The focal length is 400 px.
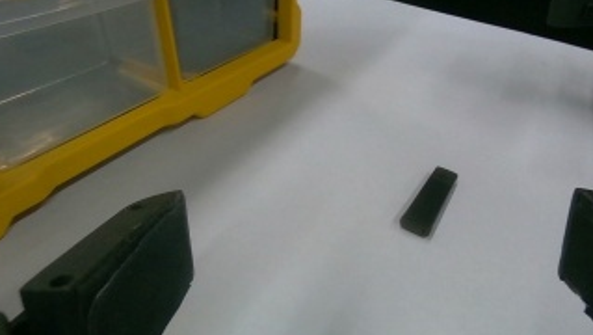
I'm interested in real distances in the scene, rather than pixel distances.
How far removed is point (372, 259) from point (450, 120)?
0.170m

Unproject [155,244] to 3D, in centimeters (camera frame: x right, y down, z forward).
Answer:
(-2.7, 1.5, 8.0)

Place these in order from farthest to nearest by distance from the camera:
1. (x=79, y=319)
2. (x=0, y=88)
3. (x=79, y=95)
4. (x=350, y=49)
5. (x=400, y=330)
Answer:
(x=350, y=49) > (x=79, y=95) > (x=0, y=88) > (x=400, y=330) > (x=79, y=319)

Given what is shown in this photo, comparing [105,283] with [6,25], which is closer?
[105,283]

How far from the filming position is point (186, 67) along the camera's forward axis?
0.963 feet

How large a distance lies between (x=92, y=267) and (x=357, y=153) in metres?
0.235

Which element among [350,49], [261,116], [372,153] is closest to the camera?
[372,153]

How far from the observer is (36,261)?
205 mm

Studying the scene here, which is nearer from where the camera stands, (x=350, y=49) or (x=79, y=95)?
(x=79, y=95)

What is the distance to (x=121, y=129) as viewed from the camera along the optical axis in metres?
0.257

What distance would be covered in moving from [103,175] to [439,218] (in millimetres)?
205

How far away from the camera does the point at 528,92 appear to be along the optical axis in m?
0.371

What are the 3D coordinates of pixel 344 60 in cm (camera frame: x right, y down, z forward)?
(4.9, -10.7, 40.4)

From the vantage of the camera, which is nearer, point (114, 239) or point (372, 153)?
point (114, 239)

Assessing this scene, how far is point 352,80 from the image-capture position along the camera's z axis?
37.1cm

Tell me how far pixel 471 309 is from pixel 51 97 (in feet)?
0.802

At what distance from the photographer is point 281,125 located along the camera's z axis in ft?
1.008

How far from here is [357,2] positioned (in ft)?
1.769

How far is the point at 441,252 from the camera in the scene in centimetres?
21.8

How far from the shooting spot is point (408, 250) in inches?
8.58

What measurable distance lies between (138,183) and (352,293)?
0.144 m

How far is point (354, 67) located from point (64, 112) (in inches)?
9.82

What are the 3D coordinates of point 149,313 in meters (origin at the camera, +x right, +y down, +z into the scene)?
(-0.027, 0.027, 0.077)
